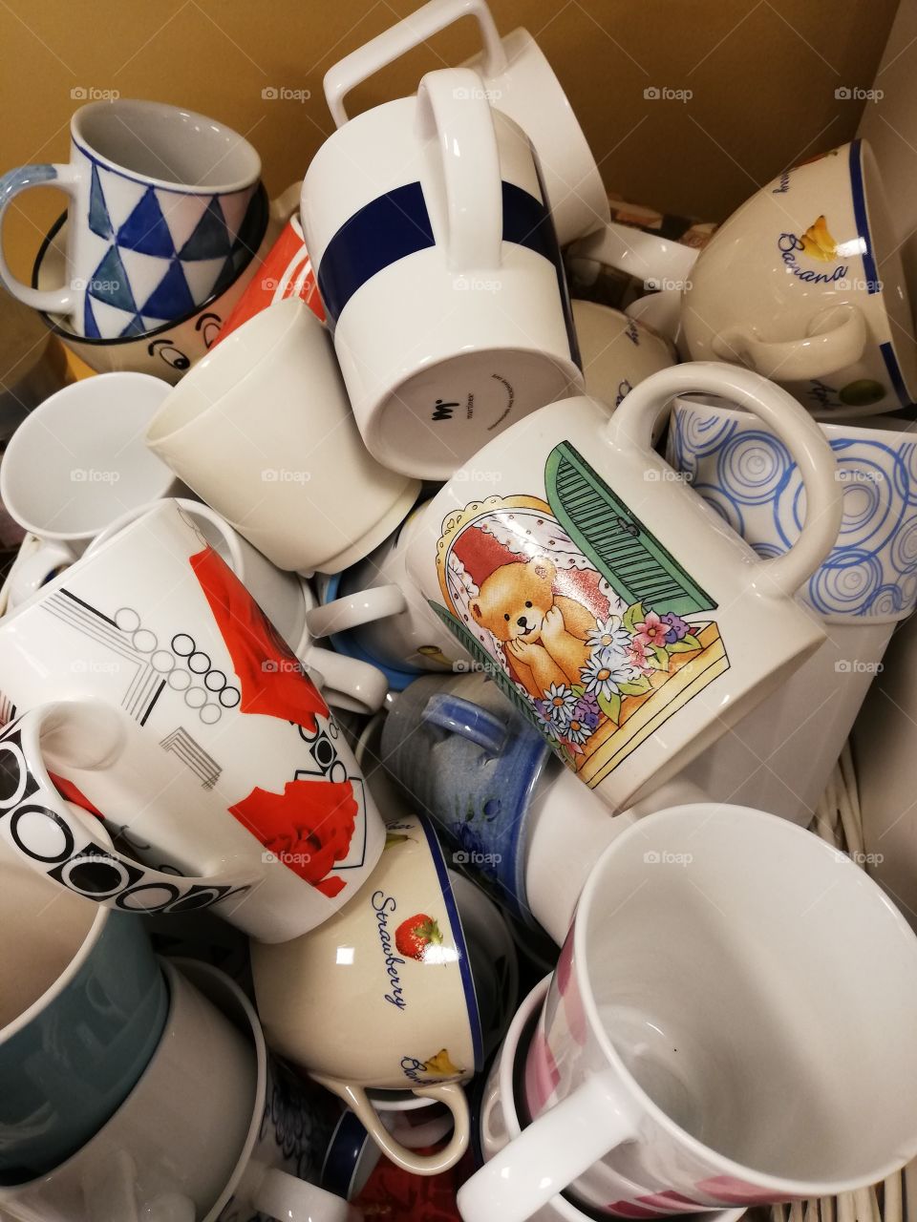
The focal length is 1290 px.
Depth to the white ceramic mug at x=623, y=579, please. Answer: Around 31.5 centimeters
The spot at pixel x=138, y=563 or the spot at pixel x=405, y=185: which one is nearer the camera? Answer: The spot at pixel x=138, y=563
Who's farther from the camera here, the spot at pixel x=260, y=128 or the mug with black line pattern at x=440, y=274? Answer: The spot at pixel x=260, y=128
